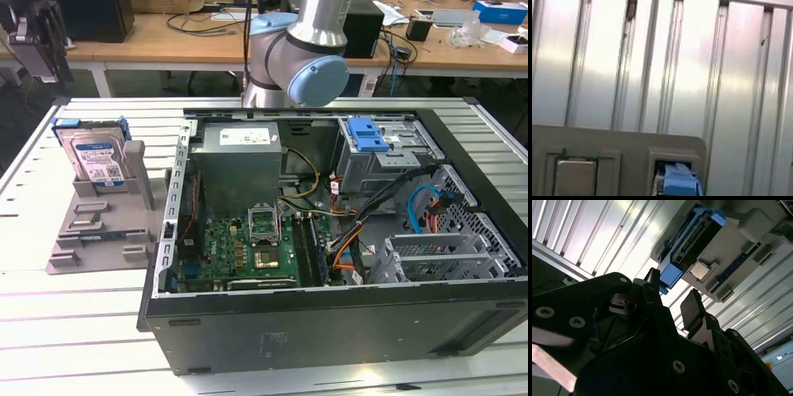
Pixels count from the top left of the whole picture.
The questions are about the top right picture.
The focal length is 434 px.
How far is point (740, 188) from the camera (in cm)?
37.5
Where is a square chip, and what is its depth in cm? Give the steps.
Position in the image: (574, 176)
Edge pixels: (555, 177), (595, 180)
Span in pixels = sqrt((595 - 555)^2 + (180 - 177)^2) = 40 px
Actual span: about 3.2 cm
Distance from the camera = focal length * actual span / span in pixels = 434 * 3.2 / 40 = 34.7 cm
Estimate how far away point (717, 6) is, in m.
0.379
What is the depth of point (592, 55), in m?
0.374
